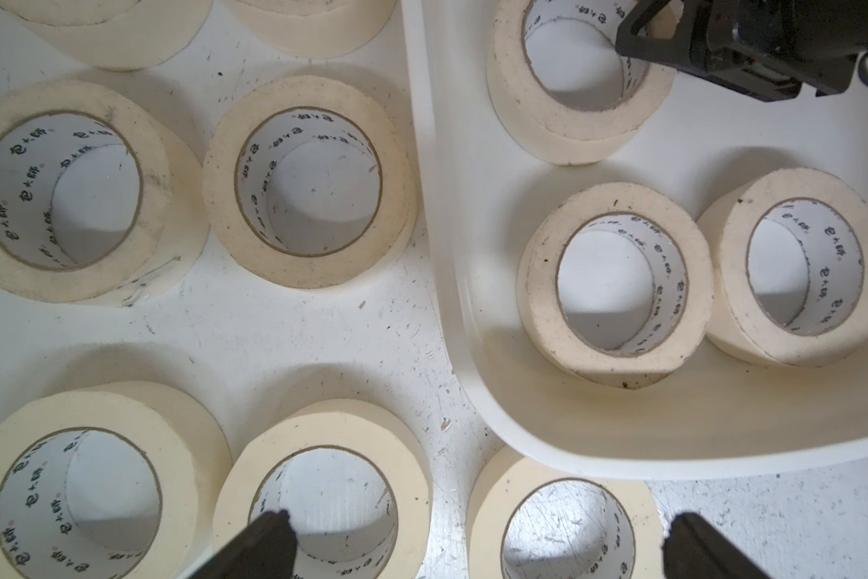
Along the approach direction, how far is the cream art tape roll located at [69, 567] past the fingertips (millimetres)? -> 71 millimetres
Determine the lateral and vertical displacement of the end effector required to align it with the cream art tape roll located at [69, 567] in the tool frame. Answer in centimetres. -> 22.5 centimetres to the left, then 12.9 centimetres down
